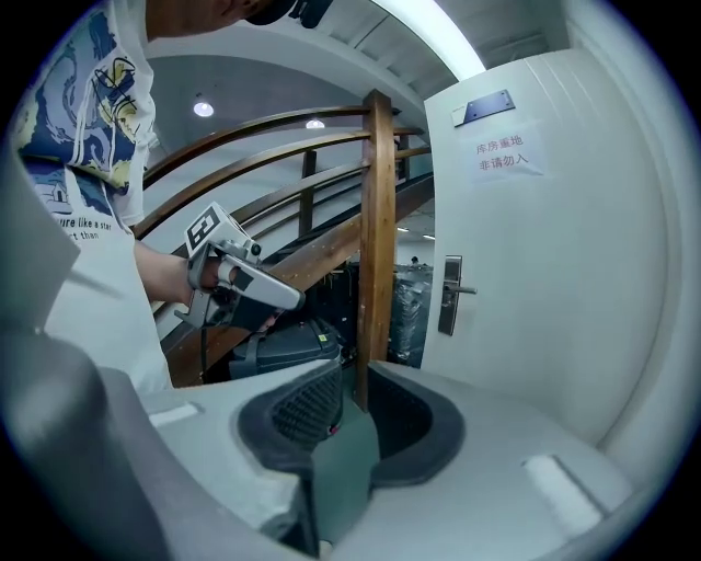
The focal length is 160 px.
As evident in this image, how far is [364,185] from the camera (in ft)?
2.951

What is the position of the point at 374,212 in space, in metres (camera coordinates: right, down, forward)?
(0.122, -0.364, 0.848)

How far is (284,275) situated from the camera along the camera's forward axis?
2.437 feet

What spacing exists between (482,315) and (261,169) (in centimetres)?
221.8

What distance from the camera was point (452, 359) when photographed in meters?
0.588

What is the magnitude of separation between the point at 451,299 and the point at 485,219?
0.325m

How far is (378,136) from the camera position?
781 millimetres

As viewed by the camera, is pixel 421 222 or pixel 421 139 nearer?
pixel 421 139

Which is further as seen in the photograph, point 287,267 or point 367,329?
point 367,329

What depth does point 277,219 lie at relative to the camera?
1.781m

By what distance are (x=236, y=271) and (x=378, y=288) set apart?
2.589ft

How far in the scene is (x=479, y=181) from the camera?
1.515ft

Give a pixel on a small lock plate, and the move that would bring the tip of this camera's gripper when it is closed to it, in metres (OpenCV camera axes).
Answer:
(449, 294), offset (0.399, 0.005, 0.497)

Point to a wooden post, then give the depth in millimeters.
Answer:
(377,219), 841 millimeters

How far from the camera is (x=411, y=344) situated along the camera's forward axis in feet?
4.396

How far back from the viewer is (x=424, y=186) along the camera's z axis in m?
1.262

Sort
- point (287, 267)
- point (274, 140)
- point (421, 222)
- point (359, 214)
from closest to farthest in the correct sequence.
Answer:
point (287, 267)
point (359, 214)
point (274, 140)
point (421, 222)

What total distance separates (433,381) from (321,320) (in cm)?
100.4

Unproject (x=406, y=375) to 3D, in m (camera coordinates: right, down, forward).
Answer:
(0.031, 0.053, 0.081)
